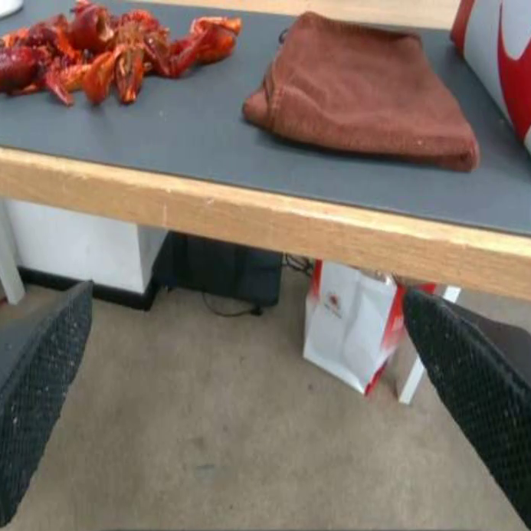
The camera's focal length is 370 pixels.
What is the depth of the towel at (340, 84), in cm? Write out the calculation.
True size ≈ 14.3 cm
Endpoints: (267, 69), (460, 109)
Size in pixels = √((460 - 267)² + (109 - 69)²) = 197 px
Depth = focal length × true size / size in pixels = 370 × 14.3 / 197 = 26.9 cm
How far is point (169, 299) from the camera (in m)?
1.249
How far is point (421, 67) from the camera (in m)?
0.307
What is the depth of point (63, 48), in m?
0.316
